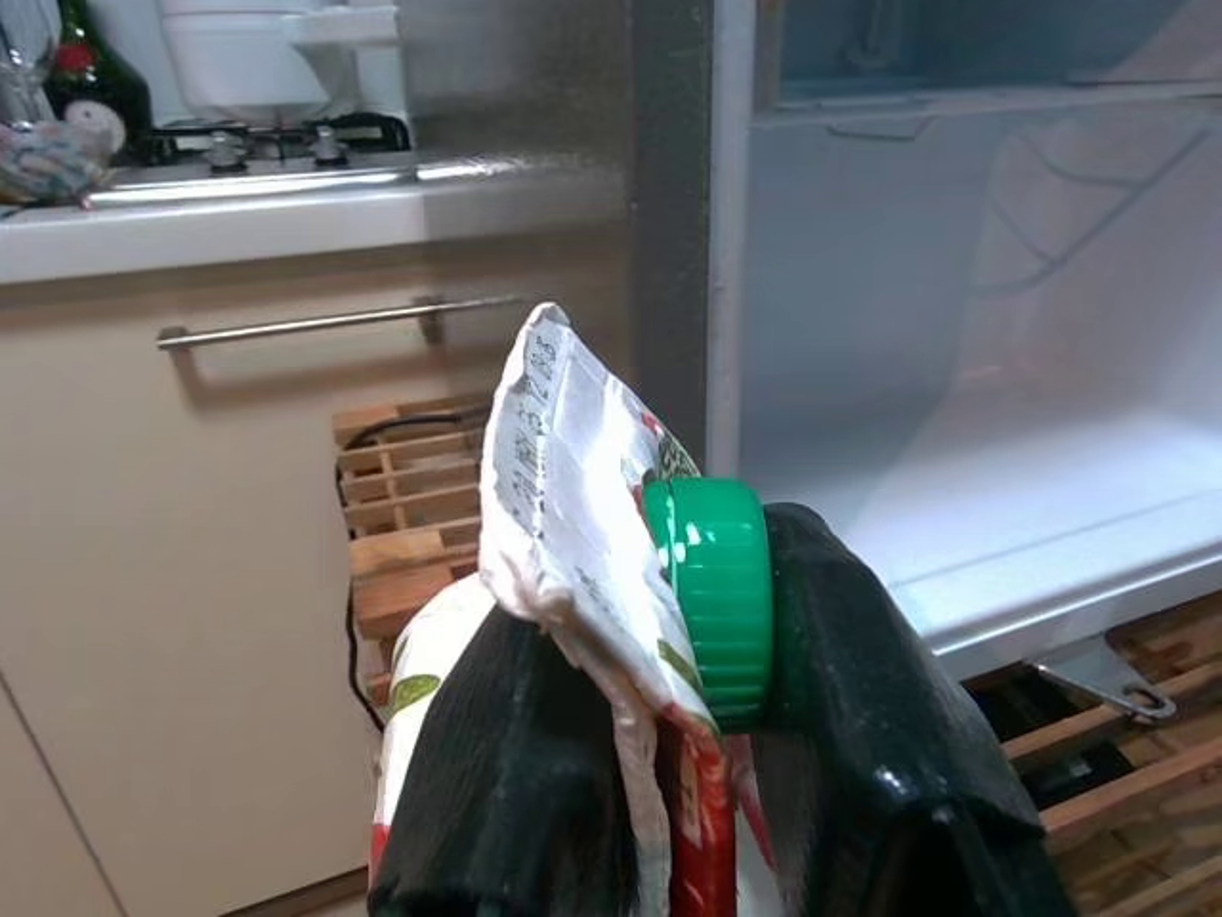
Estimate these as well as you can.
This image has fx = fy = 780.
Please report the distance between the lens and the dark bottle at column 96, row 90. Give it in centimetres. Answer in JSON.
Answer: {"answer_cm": 84.2}
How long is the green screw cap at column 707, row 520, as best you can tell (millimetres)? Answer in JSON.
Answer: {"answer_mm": 24}
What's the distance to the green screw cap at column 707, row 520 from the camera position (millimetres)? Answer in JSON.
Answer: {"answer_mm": 77}
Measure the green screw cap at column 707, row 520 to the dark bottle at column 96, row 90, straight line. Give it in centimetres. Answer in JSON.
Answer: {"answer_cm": 104.5}
